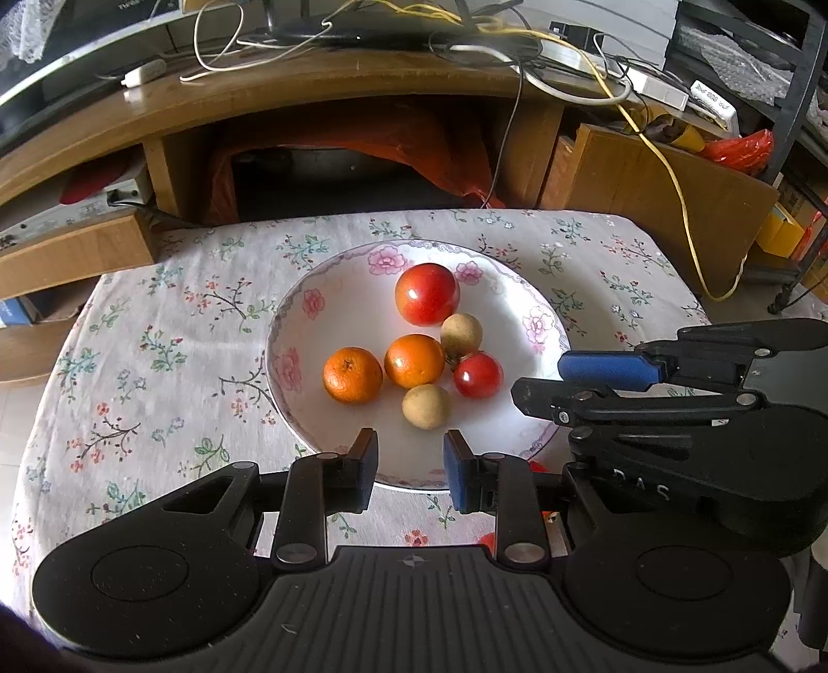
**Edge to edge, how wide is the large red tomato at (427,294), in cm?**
About 4.3 centimeters.

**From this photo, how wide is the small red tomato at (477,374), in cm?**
About 3.0 centimeters.

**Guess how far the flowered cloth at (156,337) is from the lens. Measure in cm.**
About 24.9 centimeters.

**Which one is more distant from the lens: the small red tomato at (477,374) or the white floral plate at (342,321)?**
The white floral plate.

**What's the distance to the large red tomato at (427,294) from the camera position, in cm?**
About 24.3 centimeters.

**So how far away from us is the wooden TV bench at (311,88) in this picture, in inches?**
About 9.9 inches.

